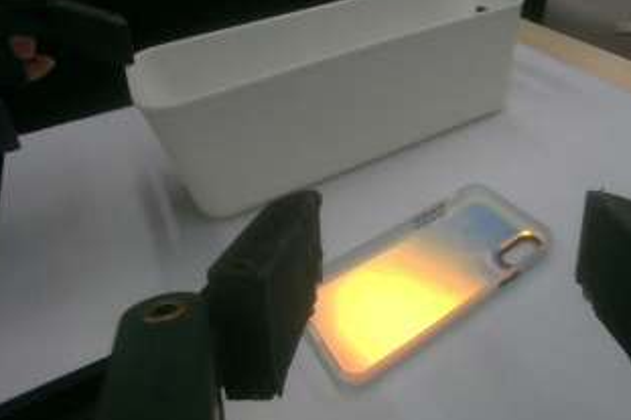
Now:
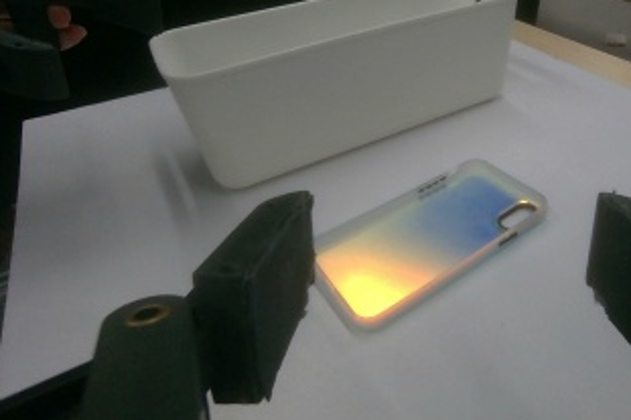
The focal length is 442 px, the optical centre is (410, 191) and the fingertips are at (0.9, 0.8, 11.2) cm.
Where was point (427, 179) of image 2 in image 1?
[423, 207]
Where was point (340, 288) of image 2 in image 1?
[327, 337]
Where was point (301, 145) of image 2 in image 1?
[288, 170]
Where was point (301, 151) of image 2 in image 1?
[289, 176]
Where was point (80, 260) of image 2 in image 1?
[58, 296]
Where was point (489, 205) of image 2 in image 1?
[490, 237]
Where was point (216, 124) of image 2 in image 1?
[194, 154]
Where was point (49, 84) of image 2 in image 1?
out of view
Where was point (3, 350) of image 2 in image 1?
out of view
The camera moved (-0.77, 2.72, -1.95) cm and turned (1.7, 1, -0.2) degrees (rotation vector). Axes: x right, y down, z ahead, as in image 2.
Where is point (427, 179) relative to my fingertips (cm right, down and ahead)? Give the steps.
Match in image 1: (423, 207)
Lens distortion: small
Corrected for the turn = (423, 207) rotated by (-1.7, -1, 0.2) degrees = (415, 220)
Disparity in y = 220 - 179 = 41 px
Pixels from centre = 220 - 191 = 29 px
Depth = (focal length · move down - pixels from centre · move ahead) / disparity = (442 · 2.72 - 29 · (-1.95)) / 41 = (1202.24 - (-56.55)) / 41 = 1258.79 / 41 = 30.7 cm
Right of the camera = (x - centre x) · depth / focal length = (427 - 410) · 30.7 / 442 = 1.2 cm
Down from the camera = (y - centre y) · depth / focal length = (179 - 191) · 30.7 / 442 = -0.8 cm
From the fingertips = (right, down, depth) - fingertips = (1.2, -0.8, 30.7) - (0.9, 0.8, 11.2) = (0.3, -1.6, 19.5) cm
Between the fingers? no
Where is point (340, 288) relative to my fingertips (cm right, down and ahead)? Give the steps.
Match in image 1: (327, 337)
Lens distortion: small
Corrected for the turn = (327, 337) rotated by (-1.7, -1, 0.2) degrees = (318, 352)
Disparity in y = 352 - 288 = 64 px
Pixels from centre = 352 - 191 = 161 px
Depth = (focal length · move down - pixels from centre · move ahead) / disparity = (442 · 2.72 - 161 · (-1.95)) / 64 = (1202.24 - (-313.95)) / 64 = 1516.19 / 64 = 23.7 cm
Right of the camera = (x - centre x) · depth / focal length = (340 - 410) · 23.7 / 442 = -3.8 cm
Down from the camera = (y - centre y) · depth / focal length = (288 - 191) · 23.7 / 442 = 5.2 cm
From the fingertips = (right, down, depth) - fingertips = (-3.8, 5.2, 23.7) - (0.9, 0.8, 11.2) = (-4.7, 4.4, 12.5) cm
Between the fingers? no
